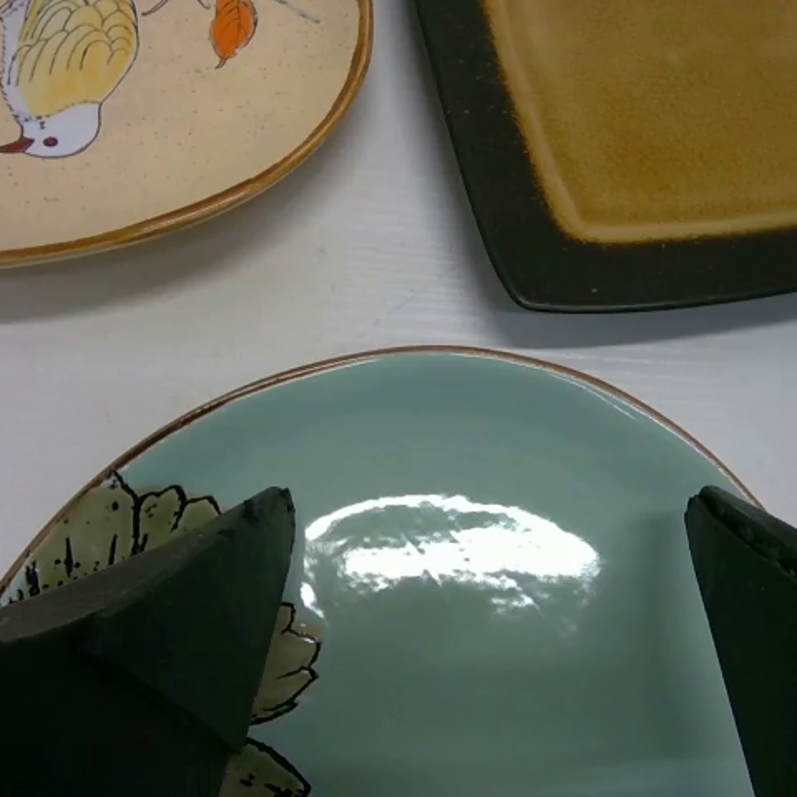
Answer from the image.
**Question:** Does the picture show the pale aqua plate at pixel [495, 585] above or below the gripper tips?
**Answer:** The pale aqua plate at pixel [495, 585] appears below the gripper tips in the picture.

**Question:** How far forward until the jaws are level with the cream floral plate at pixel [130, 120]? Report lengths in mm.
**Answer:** The cream floral plate at pixel [130, 120]: 114 mm.

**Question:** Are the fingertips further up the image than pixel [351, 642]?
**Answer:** Yes.

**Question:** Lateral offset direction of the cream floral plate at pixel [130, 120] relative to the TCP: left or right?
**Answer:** left

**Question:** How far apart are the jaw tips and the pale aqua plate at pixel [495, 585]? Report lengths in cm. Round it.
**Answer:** Close to 3 cm.

